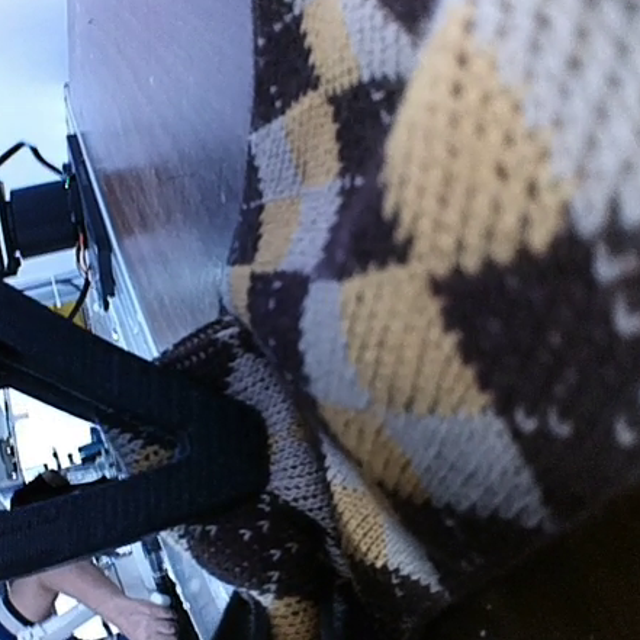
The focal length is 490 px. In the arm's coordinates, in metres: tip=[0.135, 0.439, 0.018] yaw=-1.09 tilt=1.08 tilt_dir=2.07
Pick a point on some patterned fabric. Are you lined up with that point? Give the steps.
Patterned fabric: pixel (453, 103)
Where the gripper would land if lowered straight down: (340, 569)
Error right in the picture ≈ 0.019 m
Error up in the picture ≈ 0.089 m
Picture right, in the arm's axes = (cos(yaw), sin(yaw)) = (cos(-1.09), sin(-1.09)) = (0.462, -0.887)
Picture up, in the arm's axes = (-sin(yaw), cos(yaw)) = (0.887, 0.462)
Move = error right × picture right + error up × picture up = 0.019 × (0.462, -0.887) + 0.089 × (0.887, 0.462) = (0.088, 0.024) m
New position = tip + move = (0.135, 0.439) + (0.088, 0.024) = (0.223, 0.463) m
Distance to move = √(0.088² + 0.024²) = 0.091 m
Lined up (within 0.02 m)? 0.091 ≥ 0.02, so no
